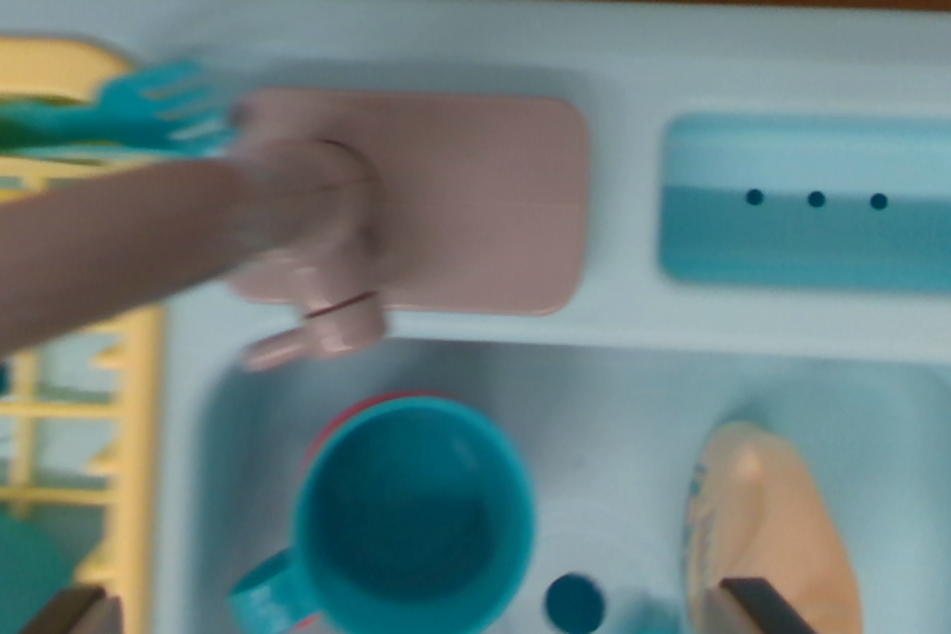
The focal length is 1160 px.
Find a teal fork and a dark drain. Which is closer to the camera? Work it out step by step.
Teal fork: at (113, 113), depth ≈ 26.3 cm
Dark drain: at (575, 602), depth ≈ 34.2 cm
Compare the depths: 26.3 < 34.2
Answer: teal fork
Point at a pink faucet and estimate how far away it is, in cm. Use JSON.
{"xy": [312, 209], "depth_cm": 20.8}
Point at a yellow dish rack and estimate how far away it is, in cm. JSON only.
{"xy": [144, 389], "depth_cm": 27.6}
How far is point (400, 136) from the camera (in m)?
0.260
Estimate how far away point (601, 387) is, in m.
0.339
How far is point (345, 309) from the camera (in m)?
0.230
